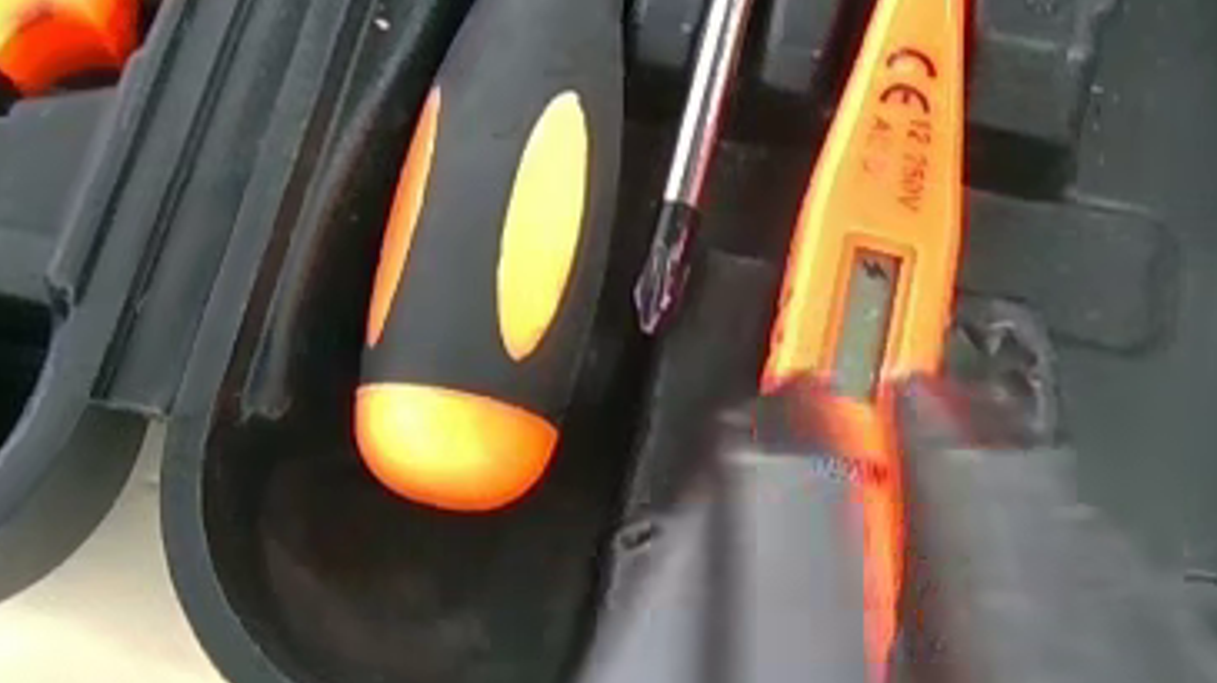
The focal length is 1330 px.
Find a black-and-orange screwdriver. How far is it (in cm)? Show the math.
Position in the image: (878, 234)
Edge pixels: (804, 197), (961, 225)
Span in the image = sqrt((961 - 804)^2 + (225 - 197)^2) = 159 px
Real span: about 1.7 cm
Depth = focal length * real span / span in the image = 1330 * 1.7 / 159 = 14.2 cm
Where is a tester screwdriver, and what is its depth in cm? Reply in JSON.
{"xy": [485, 291], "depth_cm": 13.6}
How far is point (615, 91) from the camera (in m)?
0.152
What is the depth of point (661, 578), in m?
0.075
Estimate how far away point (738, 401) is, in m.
0.147
